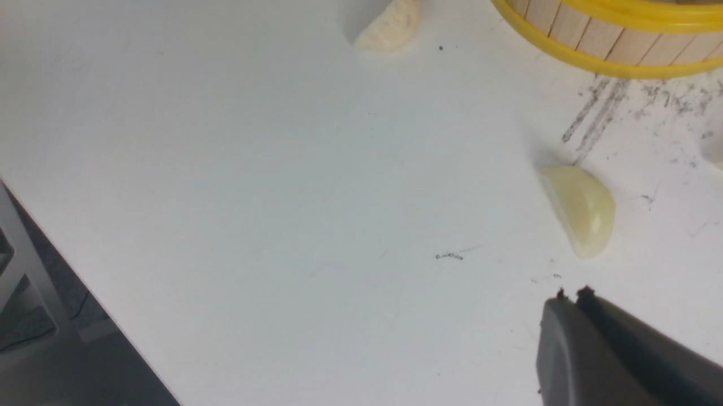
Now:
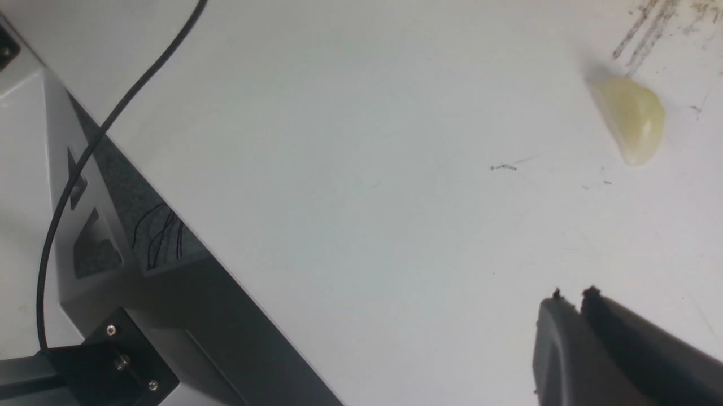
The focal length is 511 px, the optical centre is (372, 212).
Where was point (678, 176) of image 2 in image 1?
[631, 271]
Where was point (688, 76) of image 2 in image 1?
[640, 163]
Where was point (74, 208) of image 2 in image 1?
[0, 277]
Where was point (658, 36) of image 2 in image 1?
[609, 119]
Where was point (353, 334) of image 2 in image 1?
out of view
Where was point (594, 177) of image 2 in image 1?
[543, 270]
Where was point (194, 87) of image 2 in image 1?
[121, 160]
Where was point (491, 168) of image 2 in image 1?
[436, 257]
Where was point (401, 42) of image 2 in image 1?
[343, 118]
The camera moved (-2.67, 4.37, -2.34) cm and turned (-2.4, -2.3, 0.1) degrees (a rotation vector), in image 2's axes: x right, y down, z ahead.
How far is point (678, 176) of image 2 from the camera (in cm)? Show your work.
Match in image 1: (631, 271)
Lens distortion: small
With the camera's turn undone = (631, 271) rotated by (2.4, 2.3, -0.1) degrees = (656, 250)
Parallax in y = 250 - 176 = 74 px
Pixels from centre = 250 - 212 = 38 px
Depth = (focal length * move down - pixels from centre * move ahead) / parallax = (511 * 4.37 - 38 * (-2.34)) / 74 = (2233.07 - (-88.92)) / 74 = 2321.99 / 74 = 31.4 cm
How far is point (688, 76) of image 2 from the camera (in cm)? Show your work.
Match in image 1: (640, 163)
Lens distortion: small
With the camera's turn undone = (640, 163) rotated by (2.4, 2.3, -0.1) degrees = (668, 139)
Parallax in y = 139 - 76 = 63 px
Pixels from centre = 139 - 212 = -73 px
Depth = (focal length * move down - pixels from centre * move ahead) / parallax = (511 * 4.37 - (-73) * (-2.34)) / 63 = (2233.07 - 170.82) / 63 = 2062.25 / 63 = 32.7 cm
